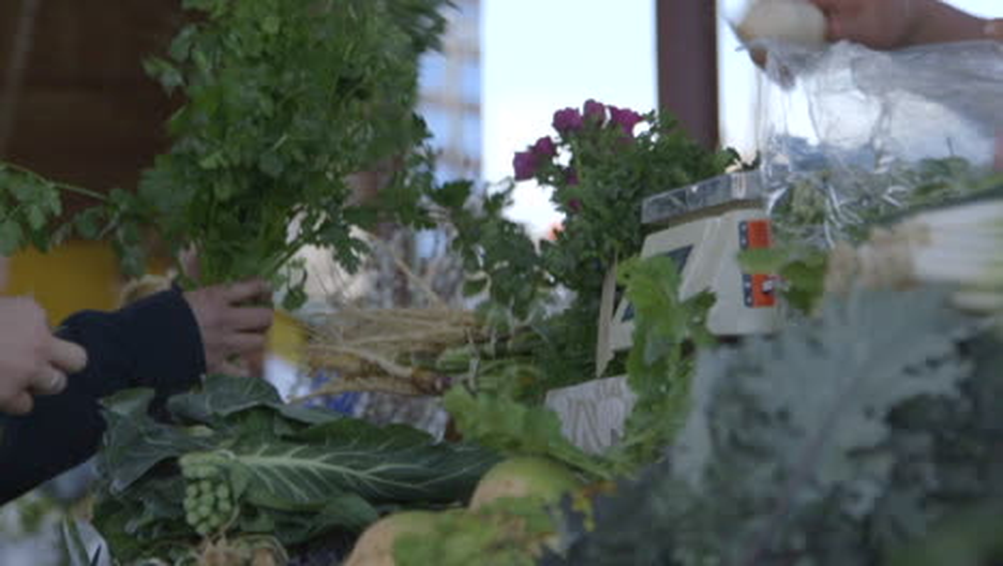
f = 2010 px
Query: Estimate the bundle of herbs with roots at (414, 339)'s real width, not how big it looks in the image.
[1] 1.0 feet
[2] 0.5 feet
Result: [2] 0.5 feet
